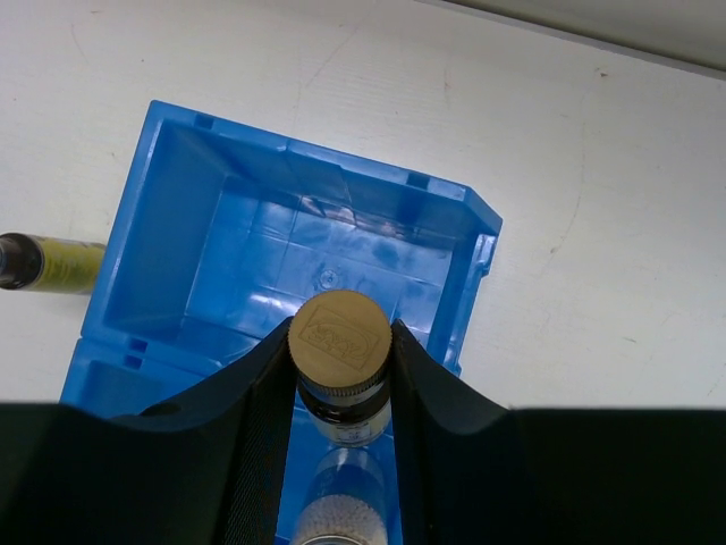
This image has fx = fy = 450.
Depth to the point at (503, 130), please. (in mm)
About 375 millimeters
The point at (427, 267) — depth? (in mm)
About 369 millimeters
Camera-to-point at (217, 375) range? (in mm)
About 96 millimeters
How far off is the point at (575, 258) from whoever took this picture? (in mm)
About 368 millimeters
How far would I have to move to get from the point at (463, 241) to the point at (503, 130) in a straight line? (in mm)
About 108 millimeters
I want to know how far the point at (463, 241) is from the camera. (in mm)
About 348 millimeters
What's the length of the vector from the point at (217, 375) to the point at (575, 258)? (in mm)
About 345 millimeters
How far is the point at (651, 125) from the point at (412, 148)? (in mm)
About 204 millimeters
